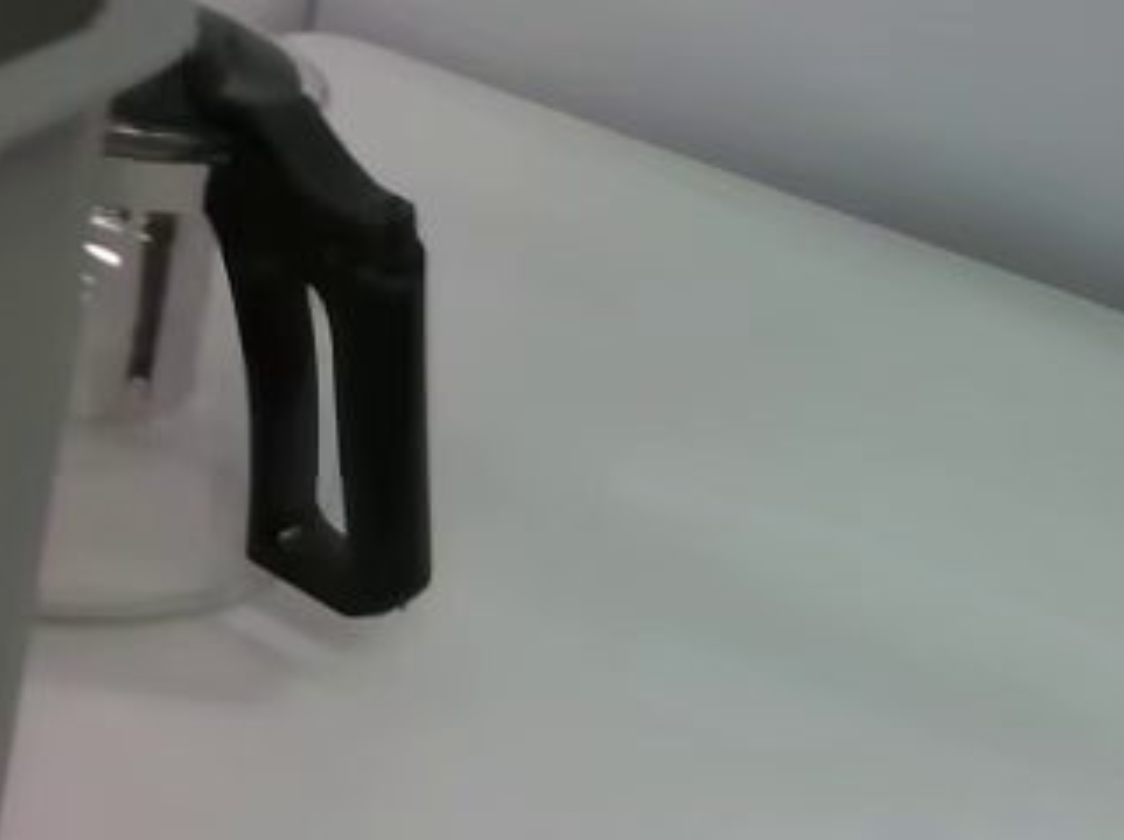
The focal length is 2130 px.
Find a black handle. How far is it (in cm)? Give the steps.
Location: (306, 225)
Opposite edges: (292, 74), (364, 615)
Apparent size = √((364 − 292)² + (615 − 74)²) = 546 px
Actual size ≈ 11.6 cm
Depth = focal length × actual size ÷ apparent size = 2130 × 11.6 ÷ 546 = 45.3 cm
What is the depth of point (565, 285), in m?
0.709
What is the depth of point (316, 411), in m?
0.471
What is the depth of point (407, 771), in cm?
45.7
